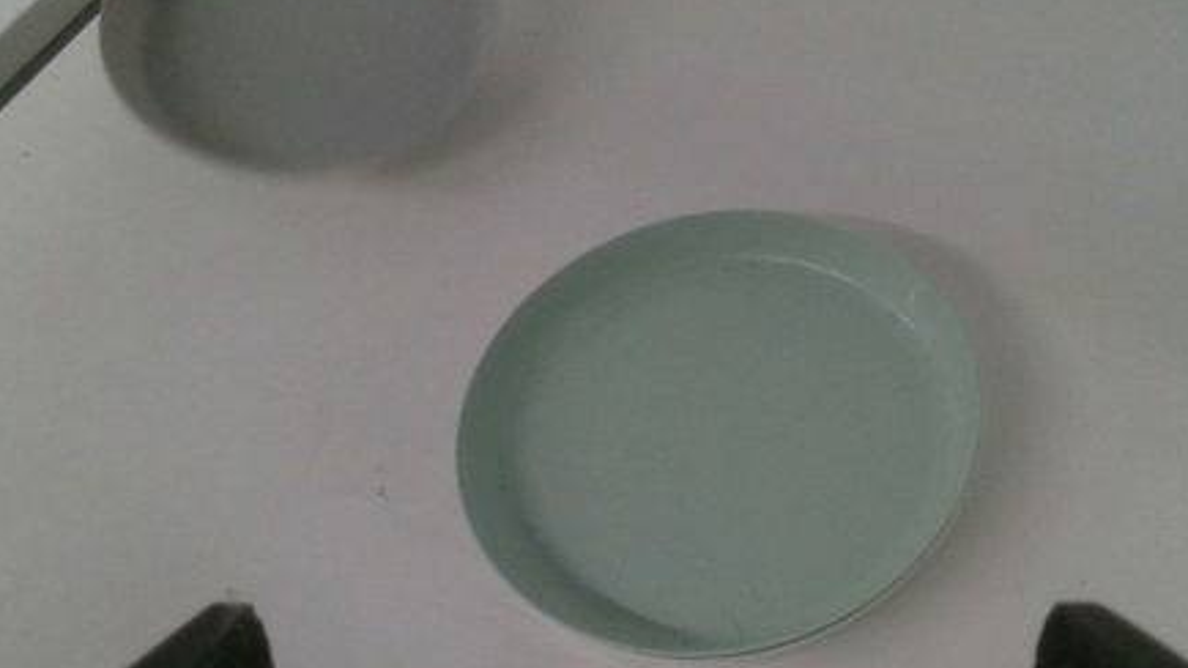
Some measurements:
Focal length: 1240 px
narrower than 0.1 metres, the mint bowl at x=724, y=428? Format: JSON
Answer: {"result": false}
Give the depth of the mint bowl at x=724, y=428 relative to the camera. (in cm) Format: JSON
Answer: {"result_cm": 45.3}
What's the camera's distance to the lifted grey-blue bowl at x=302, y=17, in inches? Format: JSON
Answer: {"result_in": 23.8}
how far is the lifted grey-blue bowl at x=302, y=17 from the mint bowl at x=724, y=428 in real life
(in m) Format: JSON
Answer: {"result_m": 0.309}
